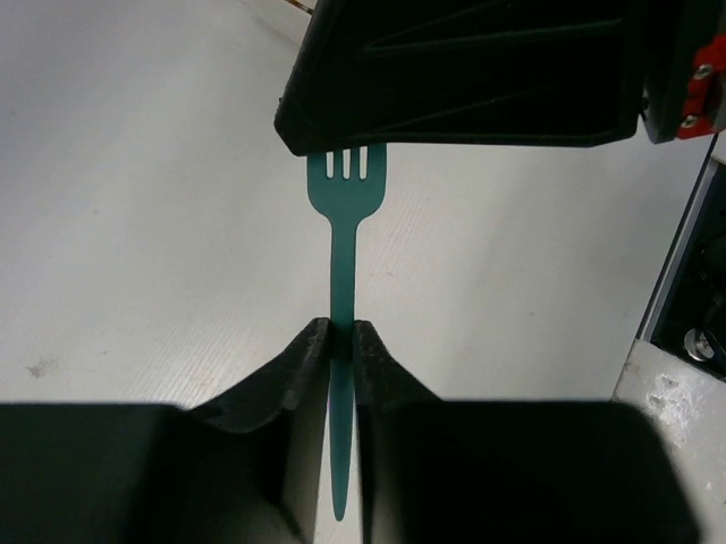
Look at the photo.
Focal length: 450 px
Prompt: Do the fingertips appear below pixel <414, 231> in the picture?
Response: yes

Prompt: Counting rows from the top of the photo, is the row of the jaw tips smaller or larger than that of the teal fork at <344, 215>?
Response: larger

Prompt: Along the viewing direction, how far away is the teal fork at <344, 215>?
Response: about 12.8cm

